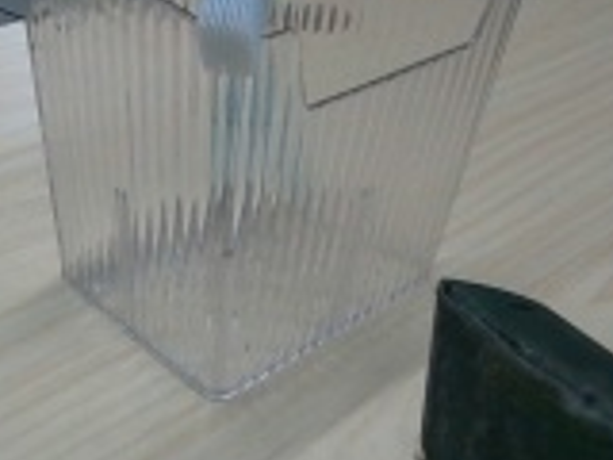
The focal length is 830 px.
In this image, which is closer: the spot at column 293, row 40 or the spot at column 124, row 369?
Answer:
The spot at column 293, row 40 is closer.
Measure how far the spot at column 1, row 239 and the spot at column 446, row 185 are from each other.
Answer:
I get 149 millimeters.
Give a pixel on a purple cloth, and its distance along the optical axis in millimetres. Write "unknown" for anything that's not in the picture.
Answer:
unknown
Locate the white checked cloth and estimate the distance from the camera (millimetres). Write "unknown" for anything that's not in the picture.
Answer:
unknown
